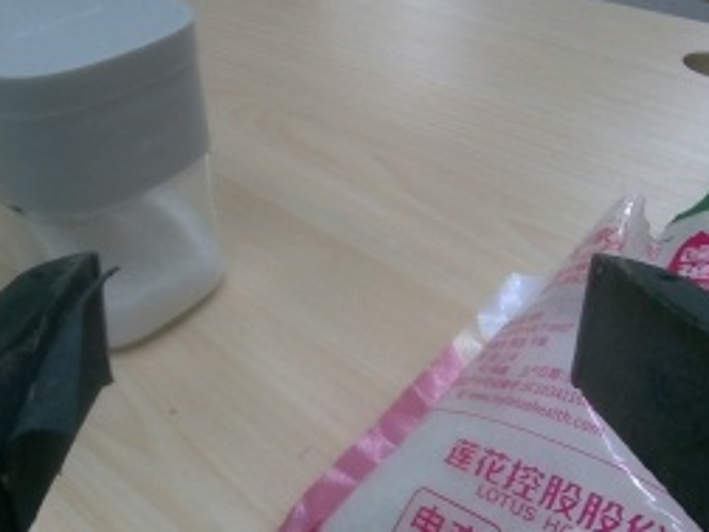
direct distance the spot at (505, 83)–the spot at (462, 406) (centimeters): 30.4
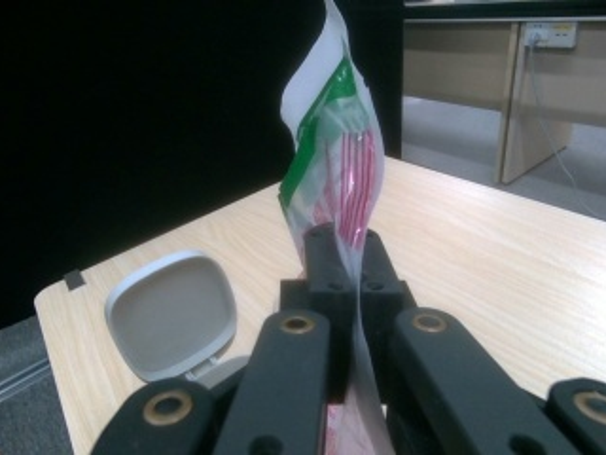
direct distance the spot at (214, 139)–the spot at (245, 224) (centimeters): 58.9
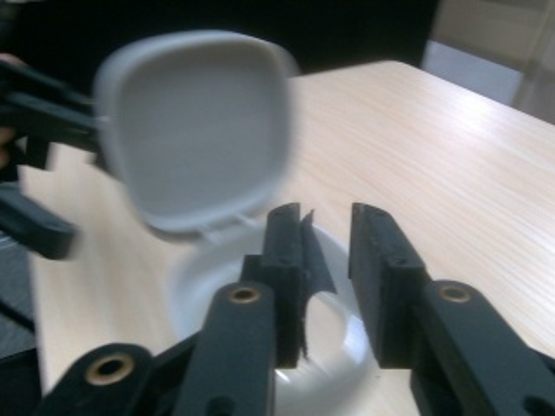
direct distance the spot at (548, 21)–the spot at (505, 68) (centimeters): 23.2
